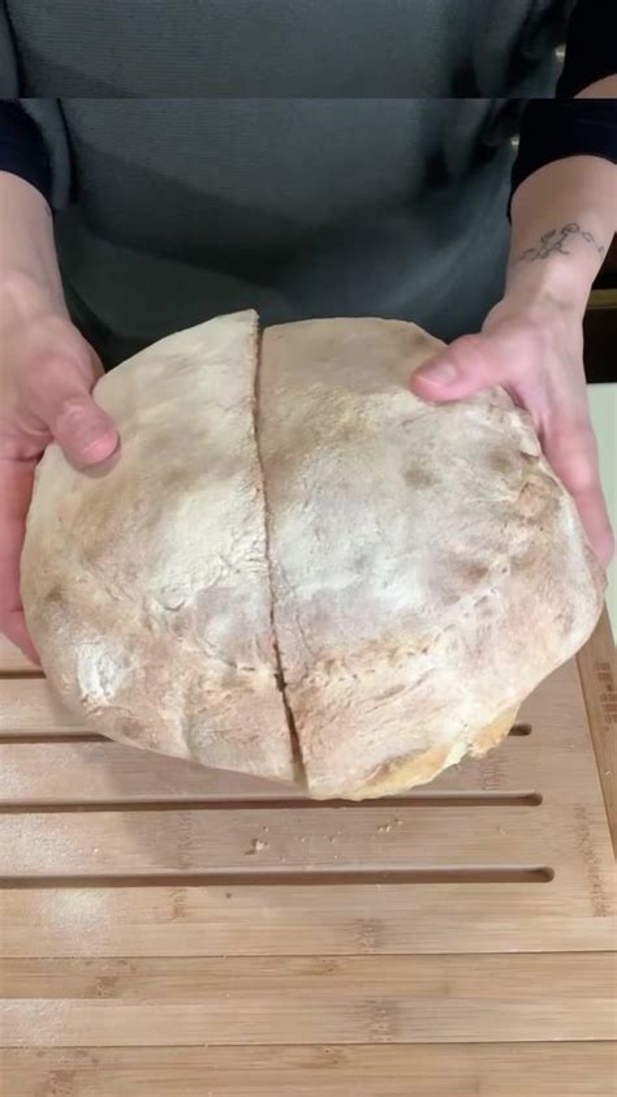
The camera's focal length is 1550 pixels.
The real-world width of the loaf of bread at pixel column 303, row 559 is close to 30.0 cm.
